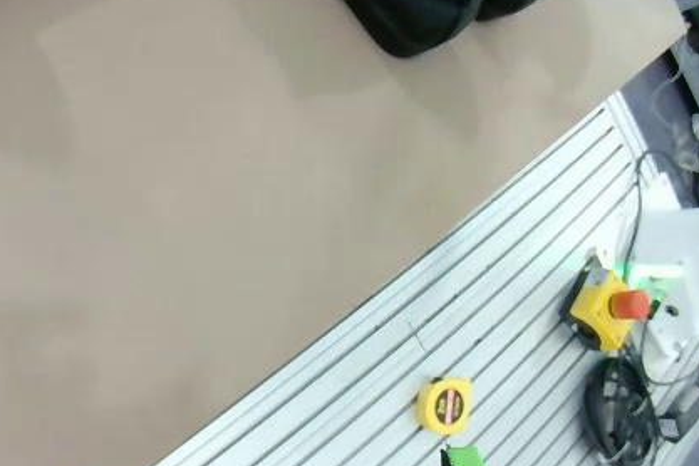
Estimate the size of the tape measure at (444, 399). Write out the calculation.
Physical size ≈ 5.9 cm
Opposite edges: (444, 379), (444, 434)
Apparent size = 434 - 379 = 55 px
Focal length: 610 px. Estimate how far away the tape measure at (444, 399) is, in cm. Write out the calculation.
Depth = focal length · physical size / apparent size = 610 · 5.9 / 55 = 65.4 cm
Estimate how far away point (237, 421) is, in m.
0.567
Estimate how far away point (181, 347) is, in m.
0.408
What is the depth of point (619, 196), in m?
0.759
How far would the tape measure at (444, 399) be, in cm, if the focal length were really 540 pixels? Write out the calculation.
Depth = focal length · physical size / apparent size = 540 · 5.9 / 55 = 57.9 cm
